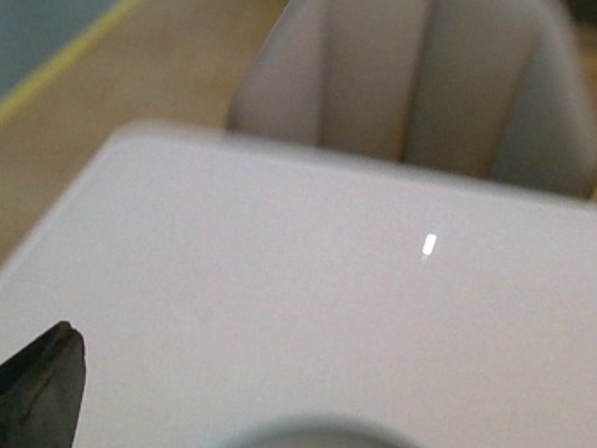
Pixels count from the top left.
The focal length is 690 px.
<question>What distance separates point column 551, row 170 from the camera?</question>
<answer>around 33.7 inches</answer>
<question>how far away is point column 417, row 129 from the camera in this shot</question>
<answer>around 38.3 inches</answer>
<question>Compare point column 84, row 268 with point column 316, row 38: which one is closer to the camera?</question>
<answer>point column 84, row 268</answer>
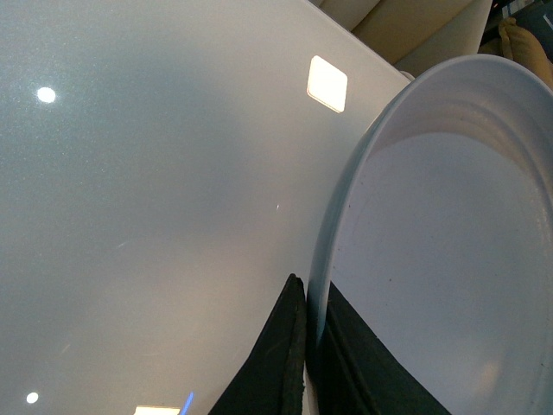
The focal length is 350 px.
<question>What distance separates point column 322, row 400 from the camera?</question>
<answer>around 3.1 inches</answer>
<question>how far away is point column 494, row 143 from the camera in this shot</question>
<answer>around 6.3 inches</answer>
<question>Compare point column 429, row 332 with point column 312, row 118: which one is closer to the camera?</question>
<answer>point column 429, row 332</answer>
